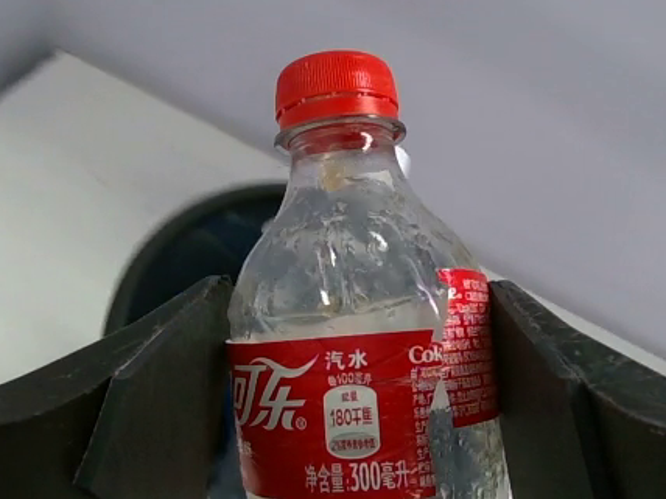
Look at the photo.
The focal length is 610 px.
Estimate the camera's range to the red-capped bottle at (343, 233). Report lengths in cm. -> ~13.1 centimeters
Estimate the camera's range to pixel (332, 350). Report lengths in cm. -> ~12.0 centimeters
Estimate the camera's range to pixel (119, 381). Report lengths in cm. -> ~8.9 centimeters
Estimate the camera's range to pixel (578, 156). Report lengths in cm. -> ~56.0 centimeters
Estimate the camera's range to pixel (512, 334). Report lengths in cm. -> ~11.7 centimeters
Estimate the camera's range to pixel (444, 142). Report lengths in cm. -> ~60.2 centimeters
